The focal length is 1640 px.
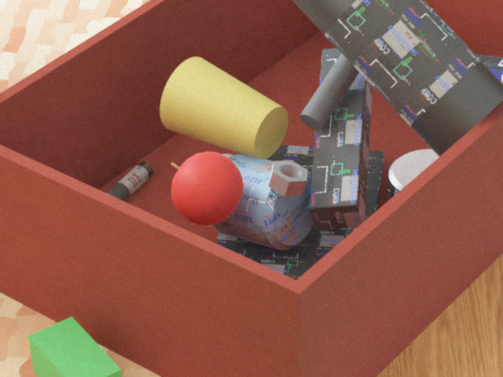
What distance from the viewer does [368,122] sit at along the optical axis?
1596mm

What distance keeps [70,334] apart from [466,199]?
373 millimetres

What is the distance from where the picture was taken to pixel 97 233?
140.8cm

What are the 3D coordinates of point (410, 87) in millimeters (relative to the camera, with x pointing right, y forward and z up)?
(143, 1471, 91)

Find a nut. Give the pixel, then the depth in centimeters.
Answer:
[288,178], 148.3 centimeters

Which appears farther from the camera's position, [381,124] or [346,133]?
[381,124]

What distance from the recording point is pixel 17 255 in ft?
4.940

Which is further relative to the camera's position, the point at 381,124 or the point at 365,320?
the point at 381,124

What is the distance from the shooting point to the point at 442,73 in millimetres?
1464

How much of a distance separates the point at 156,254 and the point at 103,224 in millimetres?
59

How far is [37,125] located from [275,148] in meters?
0.229

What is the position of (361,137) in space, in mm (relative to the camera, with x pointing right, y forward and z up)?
(105, 1553, 48)

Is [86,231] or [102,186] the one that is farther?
[102,186]

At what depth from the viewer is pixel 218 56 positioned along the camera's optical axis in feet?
5.829

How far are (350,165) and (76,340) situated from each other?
1.003ft

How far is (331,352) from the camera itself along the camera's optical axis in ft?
4.455

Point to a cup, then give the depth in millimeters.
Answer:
[222,110], 1543 millimeters

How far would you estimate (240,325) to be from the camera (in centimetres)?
134.5

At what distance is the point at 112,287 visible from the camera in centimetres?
143.4
